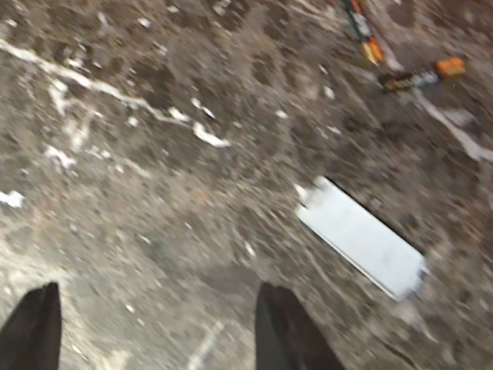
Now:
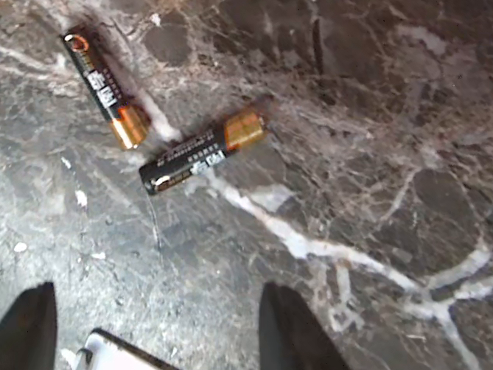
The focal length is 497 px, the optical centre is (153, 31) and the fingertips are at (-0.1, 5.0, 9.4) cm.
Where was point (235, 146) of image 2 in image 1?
[446, 74]
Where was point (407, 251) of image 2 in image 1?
out of view
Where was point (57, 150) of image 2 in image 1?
[318, 61]
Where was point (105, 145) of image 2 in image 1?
[350, 63]
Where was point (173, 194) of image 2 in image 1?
[391, 101]
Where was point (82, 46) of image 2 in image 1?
out of view
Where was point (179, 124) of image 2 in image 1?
[402, 61]
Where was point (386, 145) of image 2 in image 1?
out of view
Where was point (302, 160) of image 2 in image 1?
[482, 97]
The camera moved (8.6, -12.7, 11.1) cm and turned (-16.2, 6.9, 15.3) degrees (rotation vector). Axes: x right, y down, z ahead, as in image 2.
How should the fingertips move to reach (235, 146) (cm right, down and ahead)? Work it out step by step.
In image 1: (446, 74)
Lens distortion: small
With the camera's turn undone = (446, 74) rotated by (16.2, -6.9, -15.3) degrees = (362, -135)
Disparity in y = -135 - 146 = -281 px
Pixels from centre = -135 - 31 = -166 px
Depth = (focal length × move down - pixels from centre × move ahead) / disparity = (497 × (-12.7) - (-166) × 11.1) / (-281) = (-6311.9 - (-1842.6)) / (-281) = -4469.3 / (-281) = 15.9 cm
Right of the camera ≈ 2.6 cm
Down from the camera ≈ 3.4 cm
From the fingertips = (right, down, depth) - fingertips = (2.6, 3.4, 15.9) - (-0.1, 5.0, 9.4) = (2.7, -1.6, 6.5) cm
Would closing now pinch that exact spot? no
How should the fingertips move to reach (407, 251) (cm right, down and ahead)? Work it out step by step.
In image 1: out of view, so can't triangulate
Estimated depth ≈ 16.0 cm
Right of the camera ≈ 8.2 cm
Down from the camera ≈ 6.6 cm
From the fingertips = (right, down, depth) - fingertips = (8.2, 6.6, 16.0) - (-0.1, 5.0, 9.4) = (8.3, 1.6, 6.6) cm
Would closing now pinch that exact spot? no
